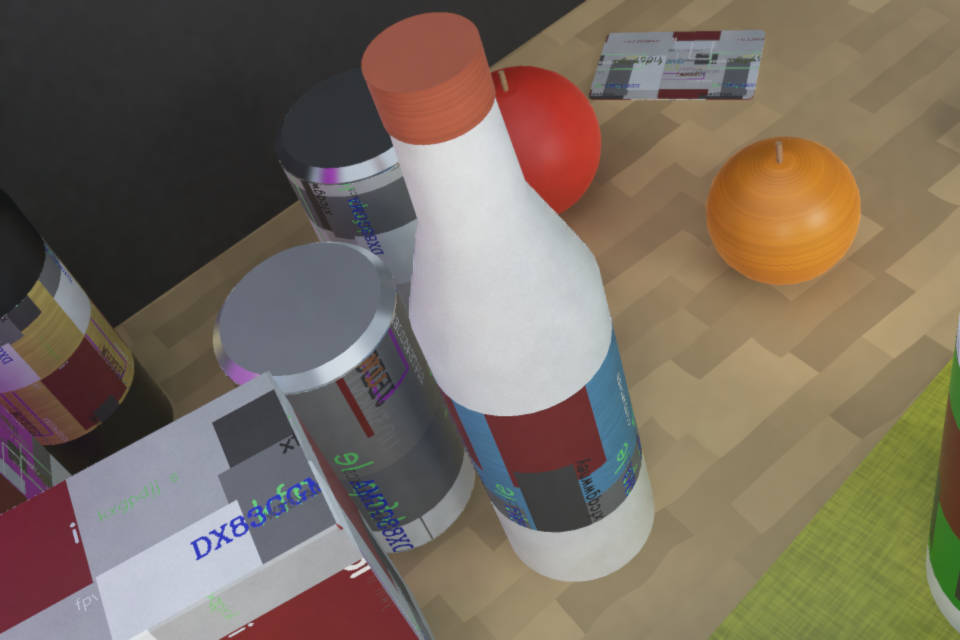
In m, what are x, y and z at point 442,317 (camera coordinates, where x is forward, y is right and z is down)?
(0.326, -0.011, -0.001)

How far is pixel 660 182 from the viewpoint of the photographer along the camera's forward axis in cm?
55.3

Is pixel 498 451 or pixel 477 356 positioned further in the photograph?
pixel 498 451

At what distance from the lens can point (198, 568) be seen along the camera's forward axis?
0.957 feet

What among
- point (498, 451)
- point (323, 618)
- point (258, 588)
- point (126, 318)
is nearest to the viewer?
point (258, 588)

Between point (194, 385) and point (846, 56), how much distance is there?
364 mm

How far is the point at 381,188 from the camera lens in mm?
431

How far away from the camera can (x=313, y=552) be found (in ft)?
0.960

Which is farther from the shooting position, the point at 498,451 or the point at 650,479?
the point at 650,479

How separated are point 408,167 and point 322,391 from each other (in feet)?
0.344

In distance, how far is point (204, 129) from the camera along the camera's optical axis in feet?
1.799

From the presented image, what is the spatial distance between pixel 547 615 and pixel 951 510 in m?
0.153

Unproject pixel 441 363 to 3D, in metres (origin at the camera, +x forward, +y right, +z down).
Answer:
(0.337, -0.011, 0.013)

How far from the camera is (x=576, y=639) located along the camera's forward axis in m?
0.419

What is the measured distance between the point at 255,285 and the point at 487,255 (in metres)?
0.120

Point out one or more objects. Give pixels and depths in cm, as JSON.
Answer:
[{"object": "card", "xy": [679, 65], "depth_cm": 60.1}, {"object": "can", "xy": [352, 383], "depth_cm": 37.3}]

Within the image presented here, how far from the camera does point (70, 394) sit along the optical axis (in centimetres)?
46.8

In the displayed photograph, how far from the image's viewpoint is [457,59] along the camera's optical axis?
27.1 cm
